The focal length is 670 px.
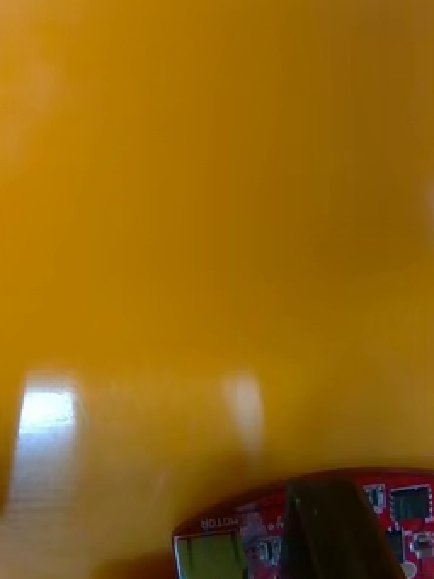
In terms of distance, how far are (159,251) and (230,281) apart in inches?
0.44

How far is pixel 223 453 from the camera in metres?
0.111

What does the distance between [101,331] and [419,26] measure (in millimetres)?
58

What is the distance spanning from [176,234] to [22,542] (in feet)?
0.200

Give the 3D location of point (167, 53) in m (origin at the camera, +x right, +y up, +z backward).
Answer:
(-0.006, 0.028, -0.078)

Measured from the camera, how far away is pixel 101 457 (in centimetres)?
10.8

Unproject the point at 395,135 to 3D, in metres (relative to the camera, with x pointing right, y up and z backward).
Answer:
(0.023, 0.020, -0.088)

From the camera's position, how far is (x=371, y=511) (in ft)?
0.339

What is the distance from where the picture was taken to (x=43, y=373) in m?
0.098

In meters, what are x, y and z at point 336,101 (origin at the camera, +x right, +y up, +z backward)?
(0.015, 0.024, -0.084)

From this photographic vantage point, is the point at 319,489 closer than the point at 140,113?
No

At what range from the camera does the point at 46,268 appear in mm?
90

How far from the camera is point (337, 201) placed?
0.300 ft

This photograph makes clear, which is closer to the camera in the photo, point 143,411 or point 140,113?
point 140,113

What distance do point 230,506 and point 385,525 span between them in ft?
0.084

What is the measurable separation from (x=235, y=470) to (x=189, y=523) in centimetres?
1.2

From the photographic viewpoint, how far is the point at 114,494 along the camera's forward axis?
112 mm

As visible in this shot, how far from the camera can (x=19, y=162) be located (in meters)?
0.082

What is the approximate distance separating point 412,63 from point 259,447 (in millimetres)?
62

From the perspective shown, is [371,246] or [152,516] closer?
[371,246]

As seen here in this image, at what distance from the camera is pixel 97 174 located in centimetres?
8.4
